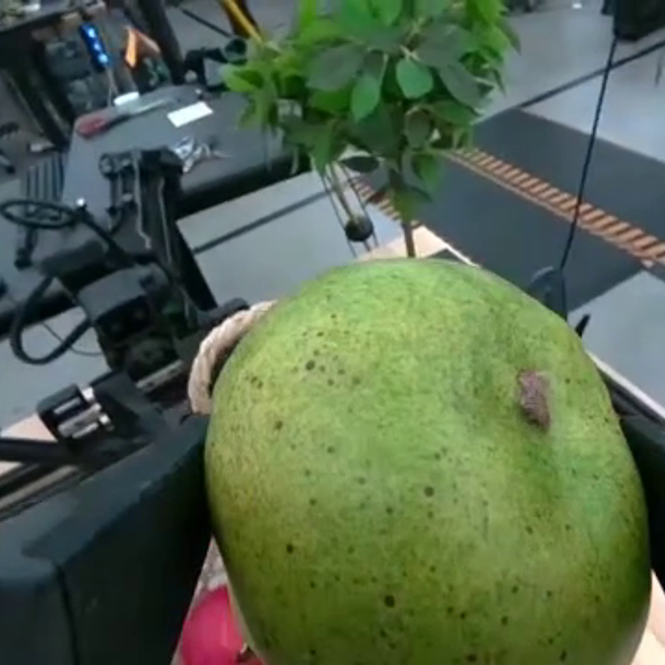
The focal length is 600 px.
[request] How far is the green fruit from me, looking through this camera?
[reply] roughly 7.5 cm
[request] How much lateral travel brings the tool tip in line with the green fruit?
[reply] 0.4 cm to the left
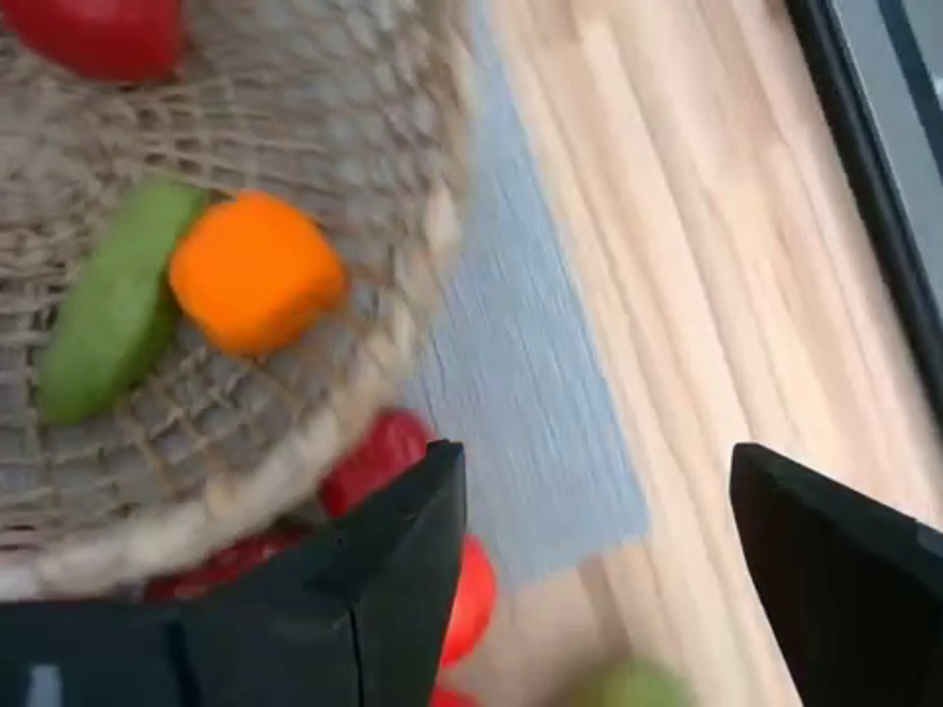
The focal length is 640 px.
[request] How far is the green fruit at pixel x=116, y=311 from me, looking through this camera?
[reply] roughly 28.7 cm
[request] How much lateral travel brings the tool tip in line with the green fruit at pixel x=116, y=311?
[reply] 20.8 cm to the left
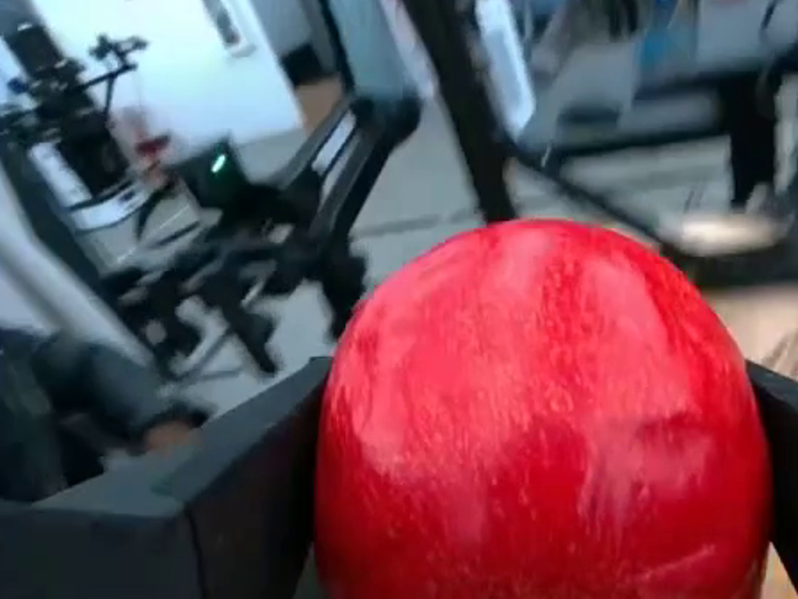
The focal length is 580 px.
[request] How far is the red fruit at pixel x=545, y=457 from me, looking through this camera?
[reply] roughly 7.2 cm
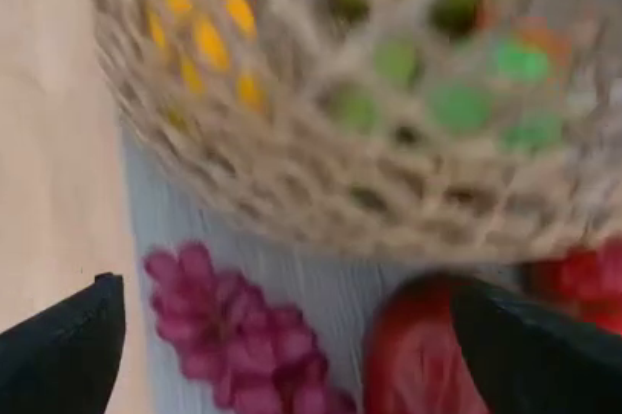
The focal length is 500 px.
[request] How far is the red vegetable at pixel x=609, y=280 from me, looking through this camera?
[reply] roughly 24.4 cm
